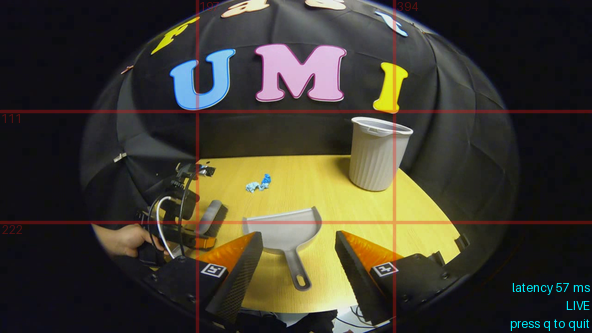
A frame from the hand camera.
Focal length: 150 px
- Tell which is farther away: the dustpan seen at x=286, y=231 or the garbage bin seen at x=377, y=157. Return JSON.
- {"answer": "garbage bin"}
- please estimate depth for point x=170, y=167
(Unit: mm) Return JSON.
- {"answer_mm": 613}
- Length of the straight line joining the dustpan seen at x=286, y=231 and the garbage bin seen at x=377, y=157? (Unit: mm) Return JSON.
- {"answer_mm": 353}
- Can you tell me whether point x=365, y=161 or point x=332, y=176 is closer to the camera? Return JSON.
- {"answer": "point x=365, y=161"}
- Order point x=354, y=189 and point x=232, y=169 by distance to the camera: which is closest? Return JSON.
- {"answer": "point x=354, y=189"}
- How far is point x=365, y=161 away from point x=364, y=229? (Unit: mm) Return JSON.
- {"answer_mm": 240}
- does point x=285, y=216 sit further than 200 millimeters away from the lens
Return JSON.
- {"answer": true}
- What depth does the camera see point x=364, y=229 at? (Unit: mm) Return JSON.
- {"answer_mm": 339}
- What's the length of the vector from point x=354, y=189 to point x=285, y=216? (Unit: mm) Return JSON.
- {"answer_mm": 273}
